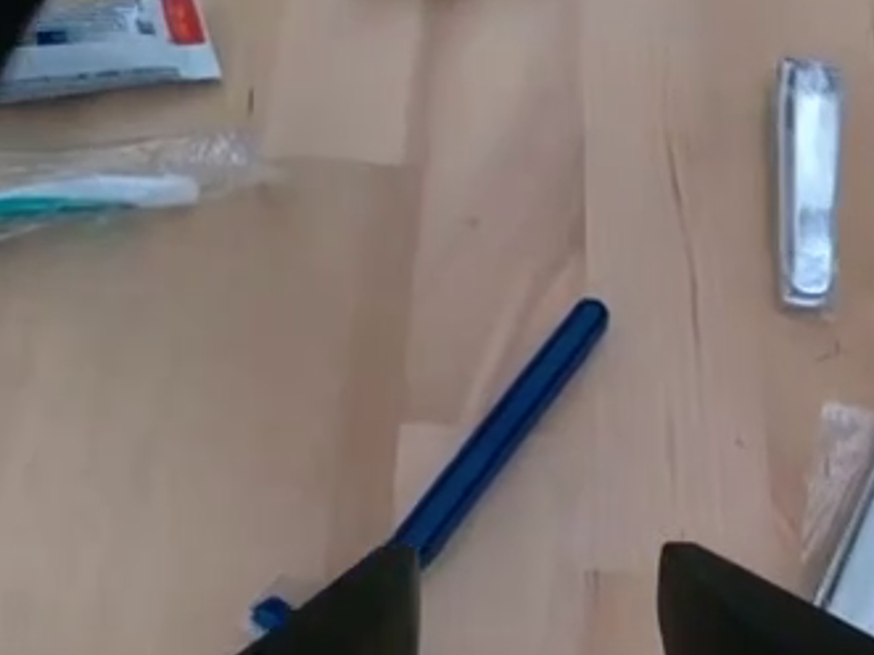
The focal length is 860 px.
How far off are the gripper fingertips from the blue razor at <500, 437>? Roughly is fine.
Something like 10 centimeters.
